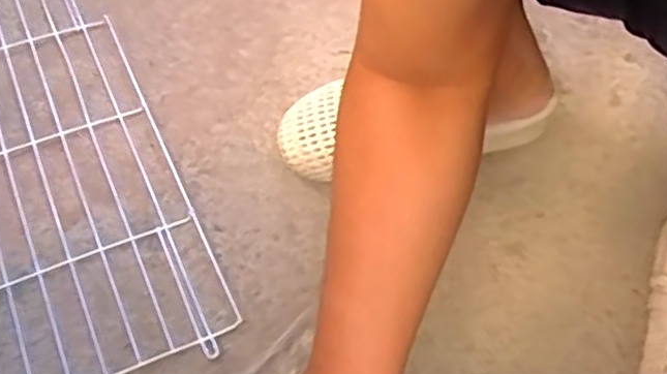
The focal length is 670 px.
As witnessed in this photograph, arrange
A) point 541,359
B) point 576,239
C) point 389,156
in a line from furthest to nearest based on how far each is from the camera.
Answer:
point 576,239, point 541,359, point 389,156

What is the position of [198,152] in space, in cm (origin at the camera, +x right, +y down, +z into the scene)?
(-12.8, -3.3, 62.3)

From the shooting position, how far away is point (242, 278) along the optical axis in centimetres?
56.0

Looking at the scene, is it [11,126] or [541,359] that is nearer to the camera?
[541,359]

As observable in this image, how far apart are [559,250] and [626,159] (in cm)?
12.3

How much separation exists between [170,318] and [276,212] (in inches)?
5.19

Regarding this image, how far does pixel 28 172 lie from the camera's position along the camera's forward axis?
0.590 meters

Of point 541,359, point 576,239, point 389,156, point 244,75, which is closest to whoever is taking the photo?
point 389,156

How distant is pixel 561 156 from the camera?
65.0 cm

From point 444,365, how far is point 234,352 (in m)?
0.162

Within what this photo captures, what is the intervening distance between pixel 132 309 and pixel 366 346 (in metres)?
0.252

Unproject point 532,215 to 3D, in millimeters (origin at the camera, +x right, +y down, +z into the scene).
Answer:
(172, 25, 613)

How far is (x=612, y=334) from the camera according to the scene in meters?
0.558

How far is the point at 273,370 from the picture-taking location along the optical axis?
0.518 meters

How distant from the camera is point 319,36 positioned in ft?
2.347

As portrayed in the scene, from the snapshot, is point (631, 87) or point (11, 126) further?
point (631, 87)

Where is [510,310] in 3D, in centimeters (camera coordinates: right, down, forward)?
(14.0, 9.9, 56.0)

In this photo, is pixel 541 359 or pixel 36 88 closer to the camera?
pixel 541 359

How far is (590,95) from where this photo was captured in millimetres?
692

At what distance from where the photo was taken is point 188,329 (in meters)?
0.535

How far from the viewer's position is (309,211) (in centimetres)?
60.7

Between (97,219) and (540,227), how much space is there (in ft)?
1.272

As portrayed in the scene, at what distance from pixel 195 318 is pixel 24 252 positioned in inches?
6.38
